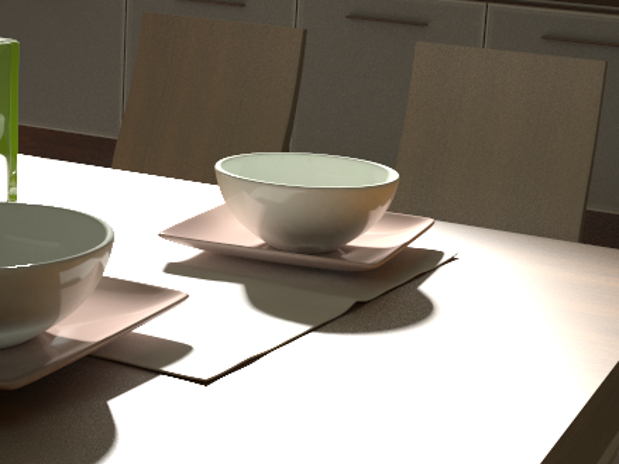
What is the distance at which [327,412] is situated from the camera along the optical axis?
110cm

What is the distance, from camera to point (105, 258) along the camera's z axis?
119cm

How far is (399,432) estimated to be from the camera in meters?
1.06

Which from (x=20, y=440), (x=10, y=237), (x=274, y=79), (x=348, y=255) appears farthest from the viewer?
(x=274, y=79)

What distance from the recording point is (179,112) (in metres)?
2.46

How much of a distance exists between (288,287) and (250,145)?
98 cm

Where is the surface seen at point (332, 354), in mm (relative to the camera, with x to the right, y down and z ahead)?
(23, 121, 1247)

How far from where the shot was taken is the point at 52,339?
123cm

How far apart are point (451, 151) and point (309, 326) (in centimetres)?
98

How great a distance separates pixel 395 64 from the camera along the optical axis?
3.76 m

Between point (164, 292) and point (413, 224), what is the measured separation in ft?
1.62

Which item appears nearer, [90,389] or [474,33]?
[90,389]

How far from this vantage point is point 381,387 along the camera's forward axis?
1164 millimetres

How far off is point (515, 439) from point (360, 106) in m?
2.84

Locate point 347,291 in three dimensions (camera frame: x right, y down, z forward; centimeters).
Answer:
(4, 7, 145)

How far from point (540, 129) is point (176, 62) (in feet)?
2.44

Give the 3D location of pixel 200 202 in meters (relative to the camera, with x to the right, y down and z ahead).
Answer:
(-0.16, -0.04, 1.89)

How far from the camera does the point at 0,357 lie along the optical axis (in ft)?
3.87

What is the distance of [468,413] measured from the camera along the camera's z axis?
1.11 meters

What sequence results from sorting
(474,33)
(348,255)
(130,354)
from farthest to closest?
(474,33), (348,255), (130,354)

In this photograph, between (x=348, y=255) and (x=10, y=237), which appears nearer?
(x=10, y=237)

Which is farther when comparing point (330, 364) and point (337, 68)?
point (337, 68)

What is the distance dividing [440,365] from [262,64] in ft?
4.18
